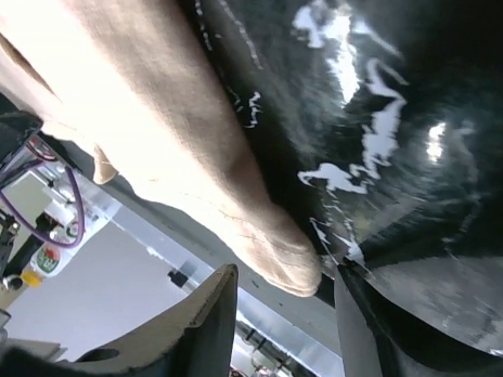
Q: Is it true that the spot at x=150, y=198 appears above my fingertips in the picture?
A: Yes
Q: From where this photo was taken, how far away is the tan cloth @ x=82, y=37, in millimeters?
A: 82mm
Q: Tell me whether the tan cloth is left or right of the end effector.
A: Left
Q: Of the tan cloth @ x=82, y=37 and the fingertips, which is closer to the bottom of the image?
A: The fingertips
